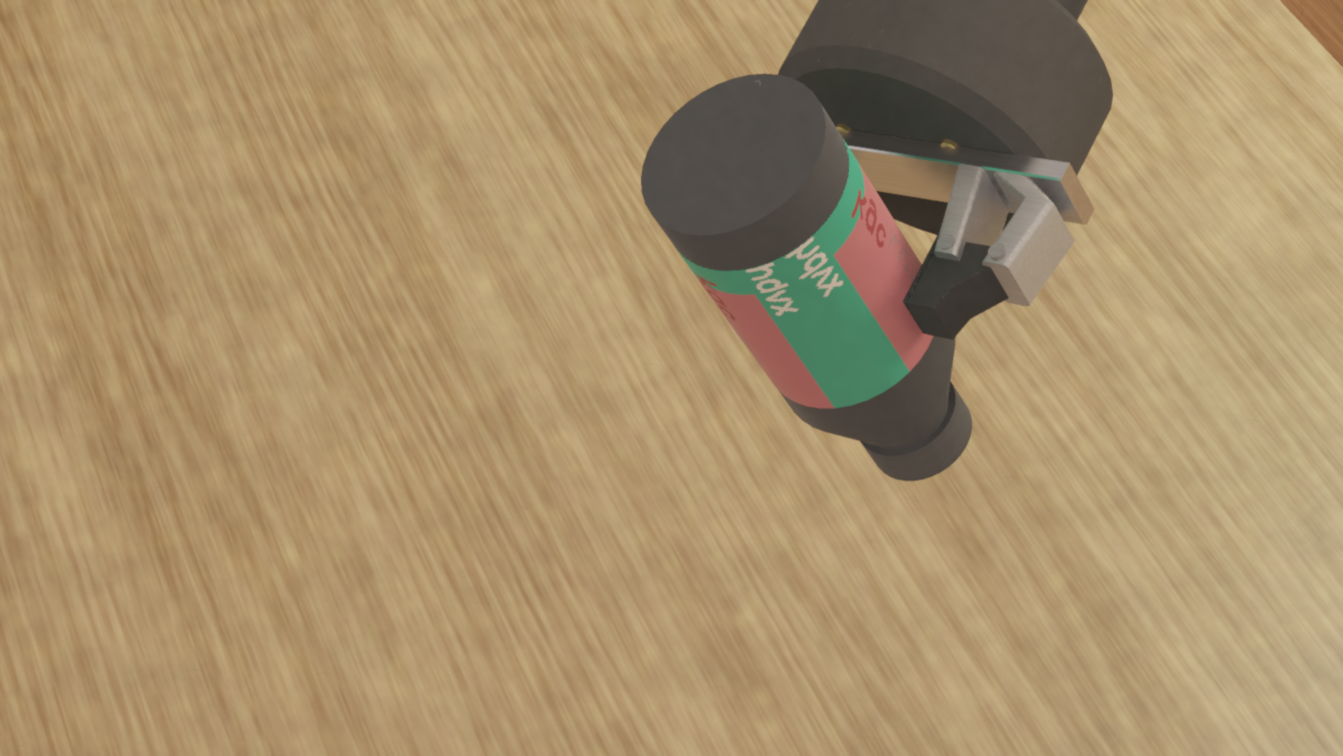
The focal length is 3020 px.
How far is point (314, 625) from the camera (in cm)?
210.3
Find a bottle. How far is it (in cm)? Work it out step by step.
Pixel: (807, 269)
Edge pixels: (740, 338), (898, 228)
Size in the image = √((898 - 740)² + (338 - 228)²) = 193 px
True size ≈ 4.9 cm
Distance = focal length × true size / size in the image = 3020 × 4.9 / 193 = 76.7 cm
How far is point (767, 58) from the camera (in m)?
2.653
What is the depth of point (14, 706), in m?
2.035
